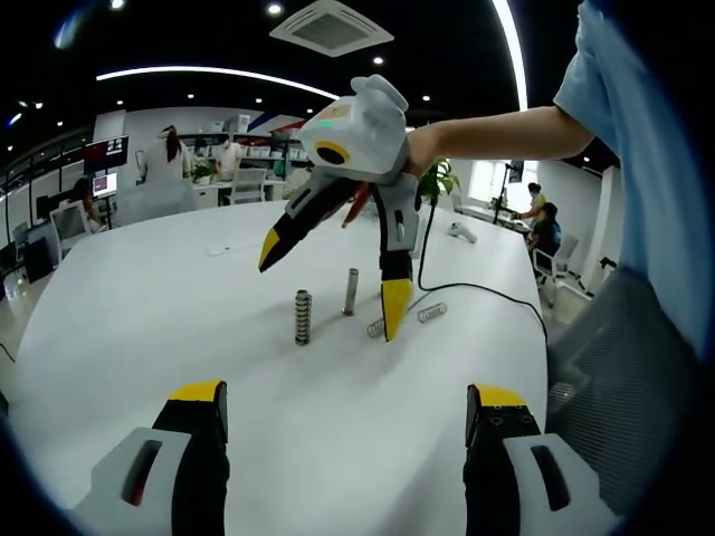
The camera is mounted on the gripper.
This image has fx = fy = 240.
[request] Between the point at x=247, y=460 and the point at x=251, y=106, how far is it (feet)? No need to be exact.
[reply] 21 ft.
[request] Between the point at x=528, y=228 and the point at x=455, y=243, how far is it (feet)? No need to be exact.
[reply] 9 ft.
[request] Between the point at x=196, y=128 and the point at x=337, y=317, how far is it (feet)? No need to be exact.
[reply] 20 ft.
[request] How much more depth does the point at x=528, y=228 have than the point at x=247, y=460 (feet)? No need to be exact.
[reply] 8 ft.
[request] how much deeper in the frame is the point at x=476, y=194 than the point at x=337, y=317
(in feet) No need to be exact.
[reply] 14 ft.
[request] What's the range from the camera to the point at x=196, y=128 (feet)? No need to be exact.
[reply] 12 ft.
[request] Depth of the point at x=251, y=106 minus depth of the point at x=455, y=243 (feet)? No need to be exact.
[reply] 12 ft.
